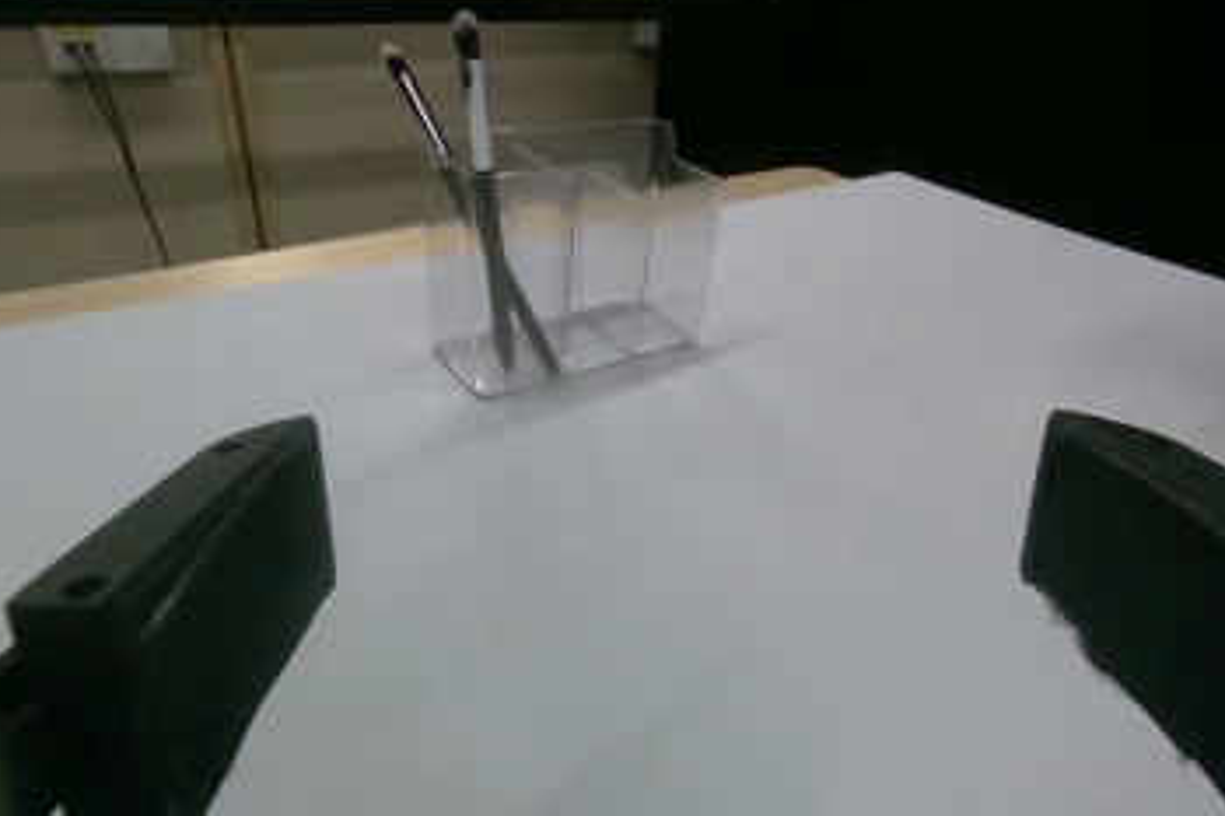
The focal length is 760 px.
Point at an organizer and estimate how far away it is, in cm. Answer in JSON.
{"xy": [568, 236], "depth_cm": 31.3}
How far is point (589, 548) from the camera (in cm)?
26.2
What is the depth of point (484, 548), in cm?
25.8
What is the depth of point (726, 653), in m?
0.229
